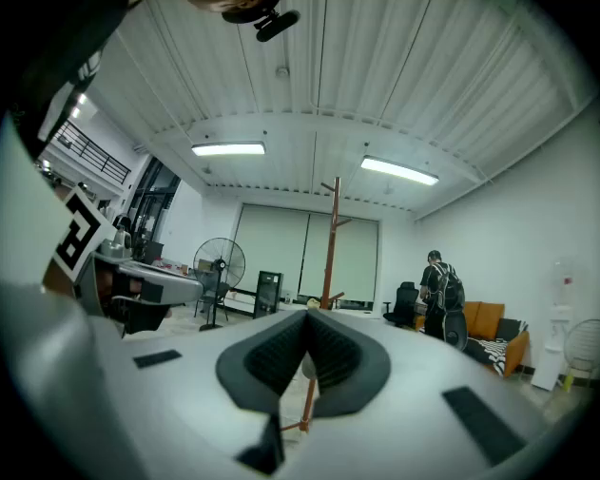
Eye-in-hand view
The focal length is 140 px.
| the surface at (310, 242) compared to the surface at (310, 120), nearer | The surface at (310, 120) |
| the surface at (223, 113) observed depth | 1.4 m |
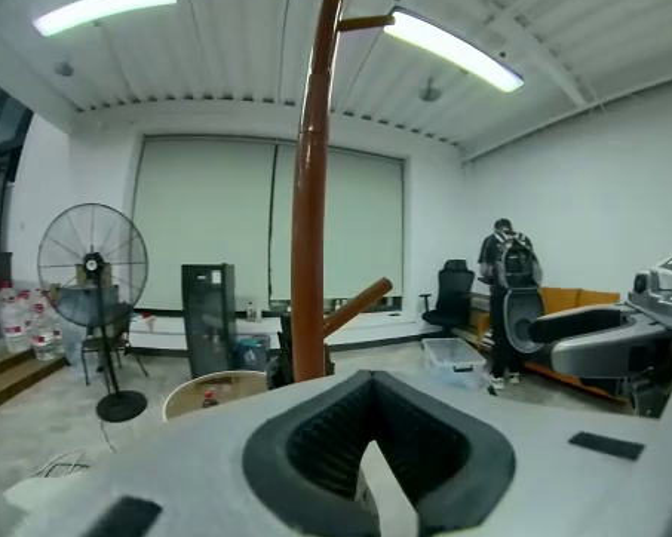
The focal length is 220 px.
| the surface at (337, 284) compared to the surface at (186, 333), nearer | The surface at (186, 333) |
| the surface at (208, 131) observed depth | 2.3 m |
